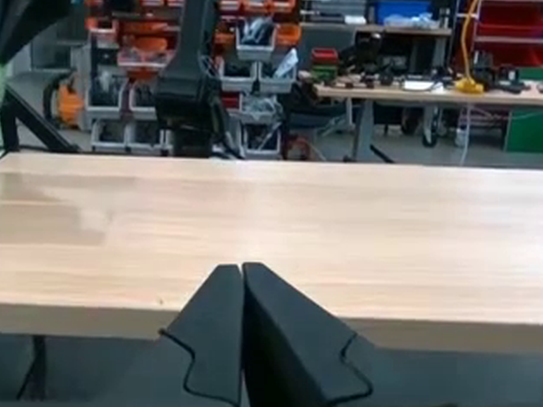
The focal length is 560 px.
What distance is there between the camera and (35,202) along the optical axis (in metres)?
0.274

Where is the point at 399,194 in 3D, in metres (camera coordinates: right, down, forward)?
(0.070, -0.006, 0.331)

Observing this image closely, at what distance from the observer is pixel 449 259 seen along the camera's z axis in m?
0.250

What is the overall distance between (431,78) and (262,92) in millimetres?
853

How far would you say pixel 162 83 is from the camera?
28.22 inches

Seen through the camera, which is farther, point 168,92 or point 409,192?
point 168,92

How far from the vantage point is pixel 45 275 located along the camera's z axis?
0.668ft

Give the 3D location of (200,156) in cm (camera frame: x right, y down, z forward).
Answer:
(-9.8, -6.4, 75.2)

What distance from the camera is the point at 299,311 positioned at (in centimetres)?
8.4

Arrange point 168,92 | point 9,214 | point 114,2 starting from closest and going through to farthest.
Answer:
1. point 9,214
2. point 114,2
3. point 168,92

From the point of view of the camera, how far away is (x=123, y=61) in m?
2.432

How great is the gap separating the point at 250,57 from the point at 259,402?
241.9 centimetres

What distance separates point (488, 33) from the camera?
3.785 metres

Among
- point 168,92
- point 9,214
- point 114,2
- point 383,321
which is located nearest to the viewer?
point 383,321

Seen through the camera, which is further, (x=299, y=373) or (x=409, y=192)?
(x=409, y=192)

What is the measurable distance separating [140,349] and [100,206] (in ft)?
0.613

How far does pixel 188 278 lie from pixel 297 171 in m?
0.162

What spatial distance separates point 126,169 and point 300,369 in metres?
0.287

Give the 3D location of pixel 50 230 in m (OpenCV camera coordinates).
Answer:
(-0.101, 0.012, 0.243)

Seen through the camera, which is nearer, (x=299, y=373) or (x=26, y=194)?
(x=299, y=373)

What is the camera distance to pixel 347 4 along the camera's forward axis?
3691mm

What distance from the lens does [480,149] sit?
415.3 centimetres

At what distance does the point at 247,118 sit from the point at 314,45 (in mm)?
729
